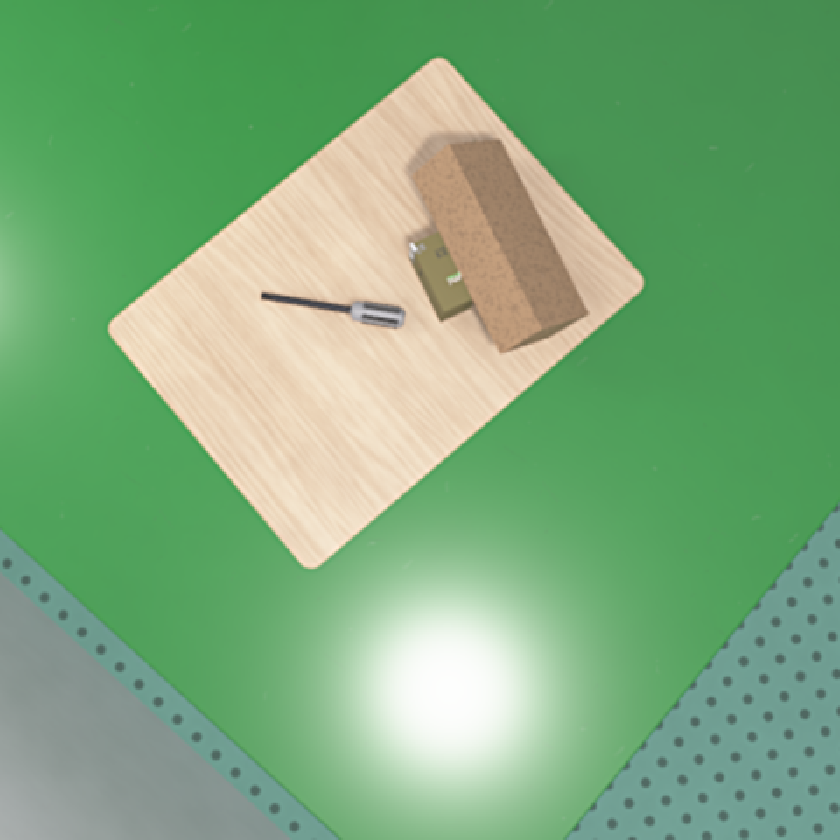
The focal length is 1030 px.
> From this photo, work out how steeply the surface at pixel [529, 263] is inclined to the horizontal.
about 40 deg
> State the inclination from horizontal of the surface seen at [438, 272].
about 1 deg
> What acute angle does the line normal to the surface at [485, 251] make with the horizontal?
about 40 deg
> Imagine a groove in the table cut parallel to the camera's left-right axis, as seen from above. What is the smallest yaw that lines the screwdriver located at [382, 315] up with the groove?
about 9 deg
